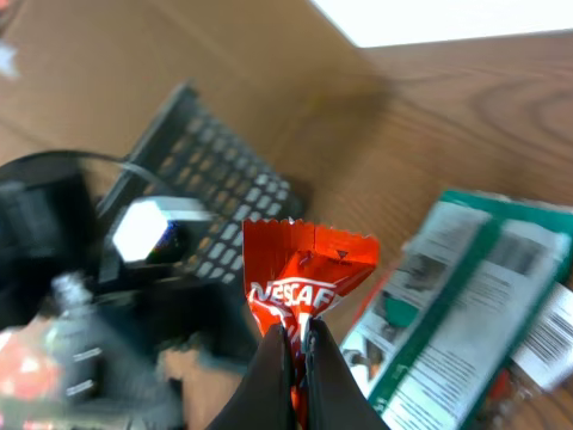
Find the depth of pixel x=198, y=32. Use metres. 0.835 m
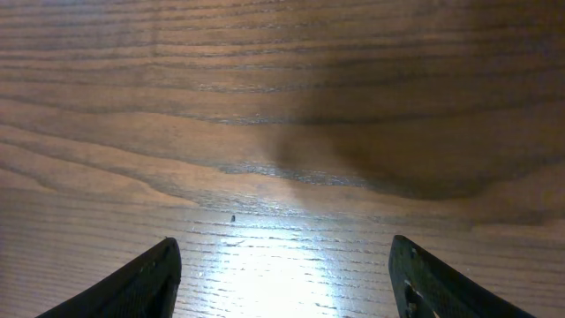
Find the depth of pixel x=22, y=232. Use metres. 0.190 m
